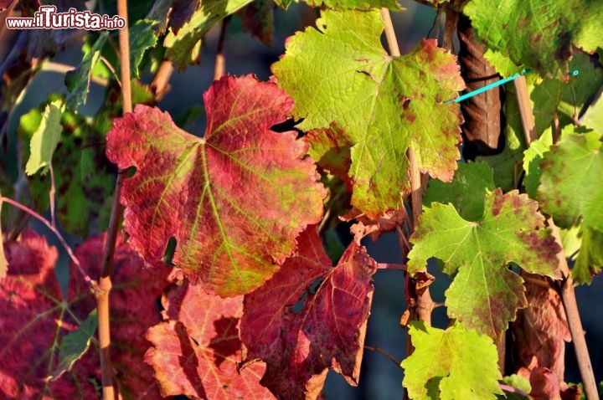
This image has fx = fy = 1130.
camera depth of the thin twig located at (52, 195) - 70 cm
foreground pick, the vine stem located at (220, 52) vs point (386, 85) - Point (386, 85)
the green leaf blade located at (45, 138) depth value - 72 cm
